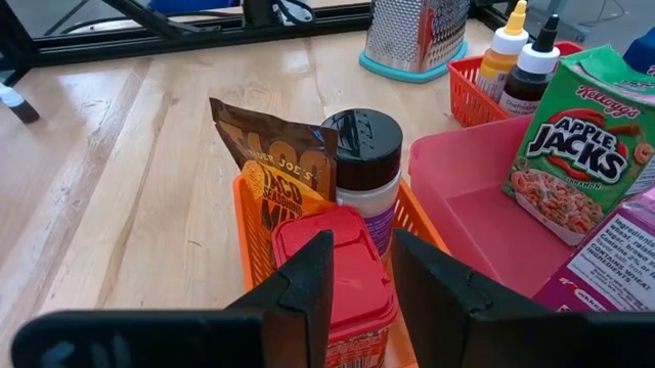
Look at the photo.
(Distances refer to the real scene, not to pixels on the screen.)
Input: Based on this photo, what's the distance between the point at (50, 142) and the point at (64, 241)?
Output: 16.6cm
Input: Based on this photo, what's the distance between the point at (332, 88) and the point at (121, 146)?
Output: 25.3cm
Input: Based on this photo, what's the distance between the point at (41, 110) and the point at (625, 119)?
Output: 58.5cm
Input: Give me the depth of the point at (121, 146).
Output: 35.8cm
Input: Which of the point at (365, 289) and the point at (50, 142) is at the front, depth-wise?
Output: The point at (365, 289)
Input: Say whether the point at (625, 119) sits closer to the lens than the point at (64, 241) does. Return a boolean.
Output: True
